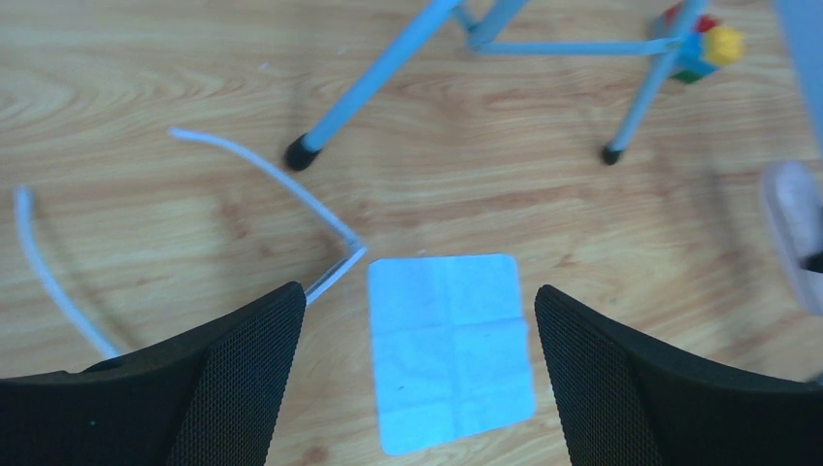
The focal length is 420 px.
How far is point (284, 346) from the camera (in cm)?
13.0
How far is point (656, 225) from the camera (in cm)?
44.2
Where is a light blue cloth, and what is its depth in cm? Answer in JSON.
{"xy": [449, 329], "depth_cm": 33.2}
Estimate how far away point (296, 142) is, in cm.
29.0
